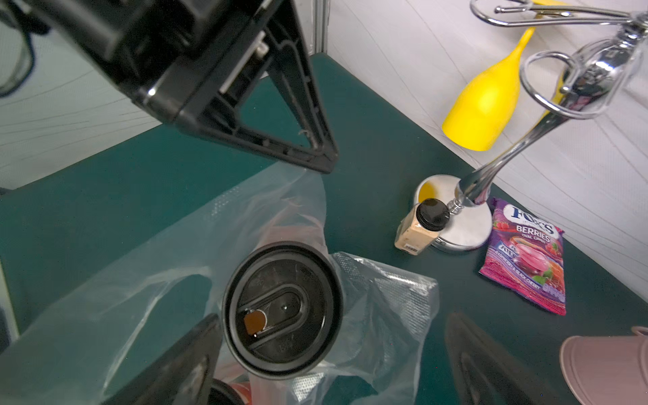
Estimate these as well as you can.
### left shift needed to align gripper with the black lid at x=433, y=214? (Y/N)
N

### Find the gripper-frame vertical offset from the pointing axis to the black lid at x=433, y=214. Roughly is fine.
down by 7 centimetres

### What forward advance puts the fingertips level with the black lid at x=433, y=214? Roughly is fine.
21 centimetres

